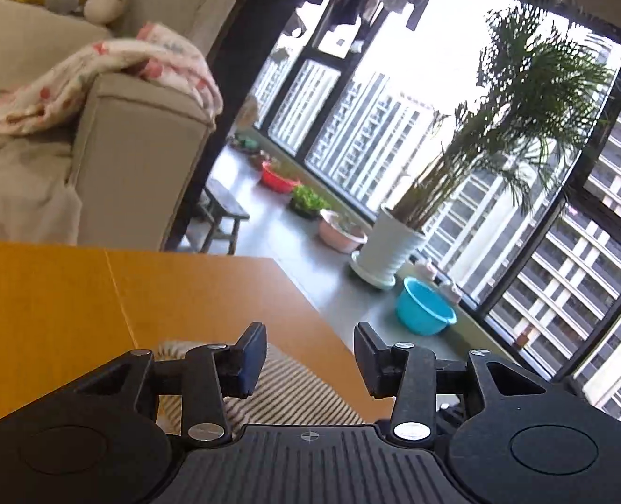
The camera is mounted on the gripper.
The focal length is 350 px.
<question>Guess how far point 95,207 is from the lens. Roughly is fine. Reply in plain English.</question>
<answer>It's 0.6 meters away.</answer>
<question>Would point 586,126 be farther from the viewpoint than point 573,201?</question>
<answer>No.</answer>
<question>If I'm looking through this camera, how far away is point 164,214? Roughly is fine. Reply in plain English.</question>
<answer>Close to 0.7 meters.</answer>
<question>How far from the camera would you say point 79,280 is? Roughly is fine. Reply in plain English.</question>
<answer>Maybe 0.3 meters.</answer>
<question>From where this photo was taken, how far away is point 441,178? Roughly is fine. Reply in plain English.</question>
<answer>It's roughly 1.8 meters from the lens.</answer>
<question>How far is point 359,128 from where the picture was taken? Roughly is fine. Reply in plain English.</question>
<answer>About 2.6 meters.</answer>
